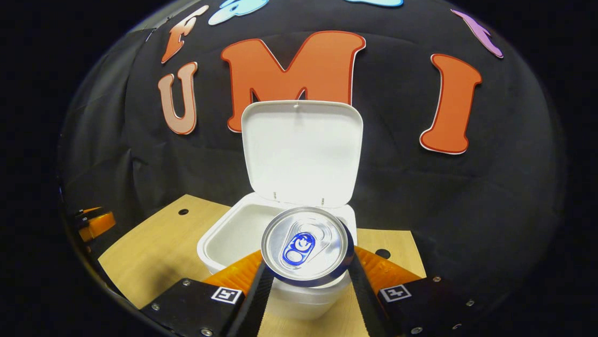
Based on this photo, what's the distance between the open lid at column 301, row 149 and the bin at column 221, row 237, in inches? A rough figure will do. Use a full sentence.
The Euclidean distance from the open lid at column 301, row 149 to the bin at column 221, row 237 measures 7 in.
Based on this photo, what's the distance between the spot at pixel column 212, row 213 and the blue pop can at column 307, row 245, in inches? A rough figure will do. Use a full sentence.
The Euclidean distance from the spot at pixel column 212, row 213 to the blue pop can at column 307, row 245 measures 26 in.
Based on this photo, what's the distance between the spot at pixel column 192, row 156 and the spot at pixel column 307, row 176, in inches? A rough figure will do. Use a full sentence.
The Euclidean distance from the spot at pixel column 192, row 156 to the spot at pixel column 307, row 176 measures 20 in.
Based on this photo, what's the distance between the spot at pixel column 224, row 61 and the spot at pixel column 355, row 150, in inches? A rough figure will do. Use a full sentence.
The Euclidean distance from the spot at pixel column 224, row 61 to the spot at pixel column 355, row 150 measures 16 in.
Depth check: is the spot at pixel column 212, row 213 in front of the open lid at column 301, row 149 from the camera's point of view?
no
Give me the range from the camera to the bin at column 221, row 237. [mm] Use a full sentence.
The range from the camera to the bin at column 221, row 237 is 212 mm.
